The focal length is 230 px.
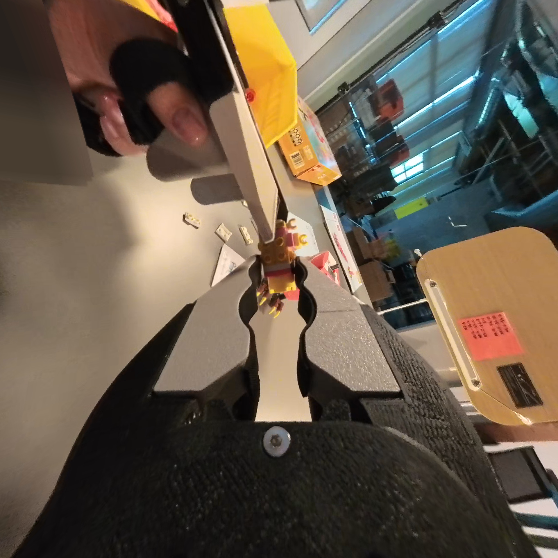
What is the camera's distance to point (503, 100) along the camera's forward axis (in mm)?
3711

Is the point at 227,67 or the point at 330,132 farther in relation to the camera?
the point at 330,132

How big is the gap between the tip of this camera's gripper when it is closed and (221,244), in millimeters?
116

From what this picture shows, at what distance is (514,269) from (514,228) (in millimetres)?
88

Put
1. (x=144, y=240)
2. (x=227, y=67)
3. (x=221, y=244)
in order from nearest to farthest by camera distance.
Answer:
(x=227, y=67), (x=144, y=240), (x=221, y=244)

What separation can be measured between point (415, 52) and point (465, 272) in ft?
15.237

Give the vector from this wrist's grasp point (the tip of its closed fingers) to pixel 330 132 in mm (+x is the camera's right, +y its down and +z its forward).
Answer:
(771, -2190, 3365)

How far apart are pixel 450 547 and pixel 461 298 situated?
55.5 cm

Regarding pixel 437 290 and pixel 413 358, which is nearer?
pixel 413 358

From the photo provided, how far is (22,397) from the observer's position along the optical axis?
10.5 cm

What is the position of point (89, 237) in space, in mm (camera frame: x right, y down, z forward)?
(-121, -26, 150)

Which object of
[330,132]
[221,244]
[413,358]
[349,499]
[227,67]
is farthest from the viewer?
[330,132]

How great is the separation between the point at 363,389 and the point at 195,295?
0.167 m

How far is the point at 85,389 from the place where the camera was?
12.3cm

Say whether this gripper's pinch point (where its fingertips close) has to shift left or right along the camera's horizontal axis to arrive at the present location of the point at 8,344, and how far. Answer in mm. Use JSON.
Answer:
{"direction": "left", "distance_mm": 124}

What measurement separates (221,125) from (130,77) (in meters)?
0.042

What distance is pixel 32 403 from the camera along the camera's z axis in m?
0.107

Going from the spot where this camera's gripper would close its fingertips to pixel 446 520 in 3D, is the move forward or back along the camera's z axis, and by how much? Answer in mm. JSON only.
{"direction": "back", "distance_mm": 113}

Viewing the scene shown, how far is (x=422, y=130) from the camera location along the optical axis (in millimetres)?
4952

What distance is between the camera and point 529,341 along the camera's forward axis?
0.425 m

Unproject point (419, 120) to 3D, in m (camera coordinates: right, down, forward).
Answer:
(2.833, -3.196, 4.720)

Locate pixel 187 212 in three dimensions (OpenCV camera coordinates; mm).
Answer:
(-89, -65, 226)

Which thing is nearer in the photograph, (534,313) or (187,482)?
(187,482)

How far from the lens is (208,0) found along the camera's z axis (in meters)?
0.106

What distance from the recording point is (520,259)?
45.9 cm

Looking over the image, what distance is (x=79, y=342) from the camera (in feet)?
0.418

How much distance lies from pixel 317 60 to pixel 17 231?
12.841 feet
